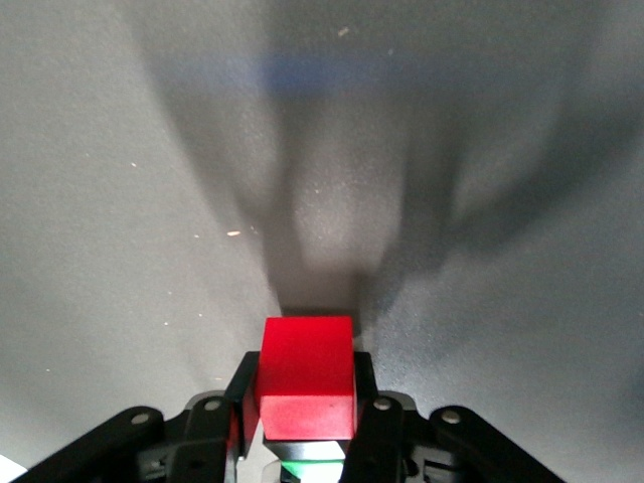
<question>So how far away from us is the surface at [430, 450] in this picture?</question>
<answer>Around 4.1 inches.</answer>
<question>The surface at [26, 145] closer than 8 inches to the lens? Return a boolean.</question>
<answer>True</answer>
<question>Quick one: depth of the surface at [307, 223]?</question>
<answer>Around 5.4 inches.</answer>
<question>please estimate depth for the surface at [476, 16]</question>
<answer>Around 3.6 inches.</answer>
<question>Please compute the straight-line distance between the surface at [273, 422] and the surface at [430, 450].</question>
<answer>Around 2.3 inches.</answer>
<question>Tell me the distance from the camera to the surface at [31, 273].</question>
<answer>Around 6.8 inches.</answer>
